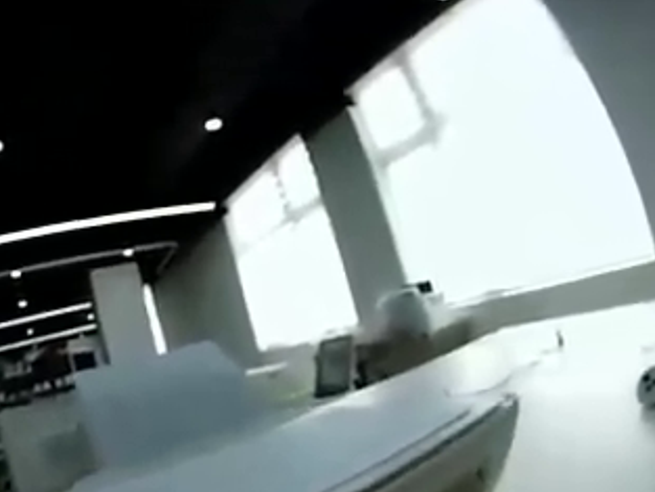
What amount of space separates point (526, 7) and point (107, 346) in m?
5.718

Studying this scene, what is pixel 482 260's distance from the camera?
8.895ft

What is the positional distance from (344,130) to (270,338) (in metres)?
2.530

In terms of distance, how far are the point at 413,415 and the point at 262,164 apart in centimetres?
430.7

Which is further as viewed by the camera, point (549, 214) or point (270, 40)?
point (270, 40)

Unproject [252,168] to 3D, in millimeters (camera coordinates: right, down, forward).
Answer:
(-764, -829, 4610)

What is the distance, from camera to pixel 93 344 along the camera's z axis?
5037mm

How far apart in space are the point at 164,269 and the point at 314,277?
309.3 centimetres

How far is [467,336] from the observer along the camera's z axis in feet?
9.148

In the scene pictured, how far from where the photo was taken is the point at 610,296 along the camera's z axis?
2.031 m

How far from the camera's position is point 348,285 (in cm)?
367.1

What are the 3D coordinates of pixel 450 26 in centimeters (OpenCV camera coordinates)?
(84.8, -147.0, 260.5)

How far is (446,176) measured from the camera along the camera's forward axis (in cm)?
286.0

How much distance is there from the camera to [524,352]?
1305mm

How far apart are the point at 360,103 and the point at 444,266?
139.4cm

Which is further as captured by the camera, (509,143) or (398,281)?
(398,281)

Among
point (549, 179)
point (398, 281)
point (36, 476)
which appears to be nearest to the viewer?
point (36, 476)

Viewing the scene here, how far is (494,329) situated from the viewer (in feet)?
8.666

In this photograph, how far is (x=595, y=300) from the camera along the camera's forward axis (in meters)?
2.105

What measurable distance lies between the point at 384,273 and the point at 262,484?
3094 millimetres

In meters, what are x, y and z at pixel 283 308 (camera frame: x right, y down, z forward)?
(-0.455, 0.652, 4.586)

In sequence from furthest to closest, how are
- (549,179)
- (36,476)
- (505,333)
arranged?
(549,179), (505,333), (36,476)

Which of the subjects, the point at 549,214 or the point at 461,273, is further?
the point at 461,273
